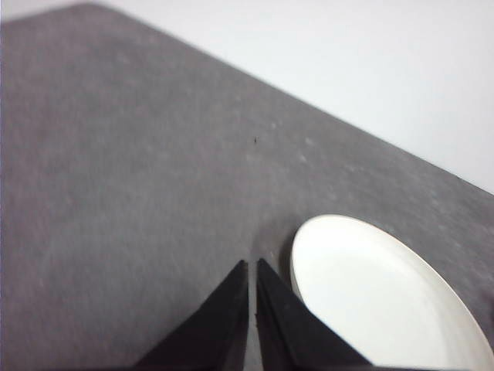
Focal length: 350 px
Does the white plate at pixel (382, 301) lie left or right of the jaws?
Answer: right
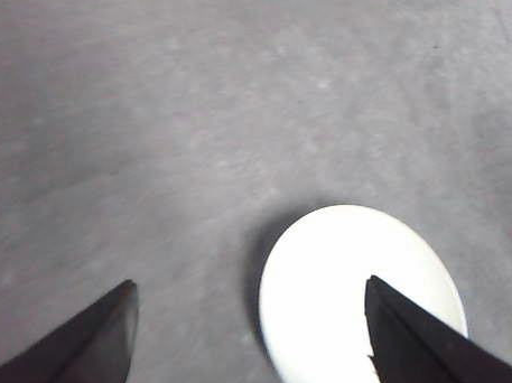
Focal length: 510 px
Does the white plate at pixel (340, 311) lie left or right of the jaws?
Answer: right
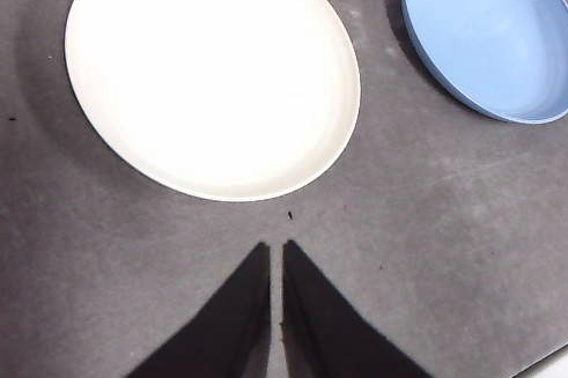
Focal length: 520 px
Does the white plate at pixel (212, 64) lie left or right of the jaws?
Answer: left
